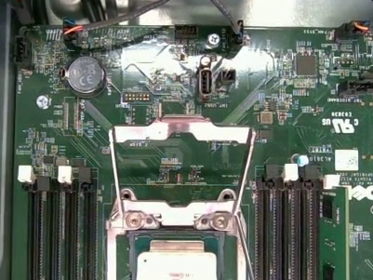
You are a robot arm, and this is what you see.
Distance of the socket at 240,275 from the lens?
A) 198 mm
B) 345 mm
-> A) 198 mm
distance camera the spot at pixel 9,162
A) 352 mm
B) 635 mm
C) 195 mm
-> C) 195 mm
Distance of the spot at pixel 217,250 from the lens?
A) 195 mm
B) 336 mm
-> A) 195 mm
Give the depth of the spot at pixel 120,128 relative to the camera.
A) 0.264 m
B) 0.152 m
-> B) 0.152 m
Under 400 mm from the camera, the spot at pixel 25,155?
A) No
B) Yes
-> B) Yes
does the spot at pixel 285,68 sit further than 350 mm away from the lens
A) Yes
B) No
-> B) No
